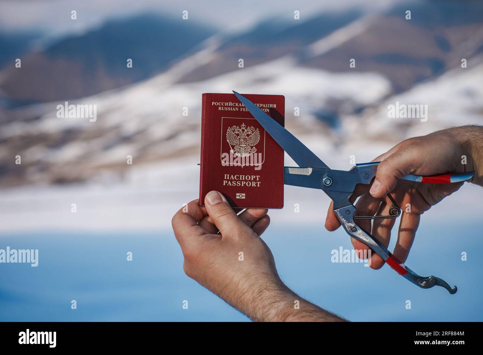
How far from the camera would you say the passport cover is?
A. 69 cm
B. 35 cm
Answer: A
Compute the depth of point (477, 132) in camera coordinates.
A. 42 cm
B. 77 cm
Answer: B
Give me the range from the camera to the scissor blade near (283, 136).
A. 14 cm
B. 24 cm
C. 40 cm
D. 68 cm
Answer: D
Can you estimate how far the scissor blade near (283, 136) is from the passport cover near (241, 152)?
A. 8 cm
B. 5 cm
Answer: B
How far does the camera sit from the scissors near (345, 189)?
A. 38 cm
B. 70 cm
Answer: B
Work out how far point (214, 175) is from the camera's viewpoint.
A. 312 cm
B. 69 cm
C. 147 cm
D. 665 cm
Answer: B
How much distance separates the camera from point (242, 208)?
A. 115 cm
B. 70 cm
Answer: B
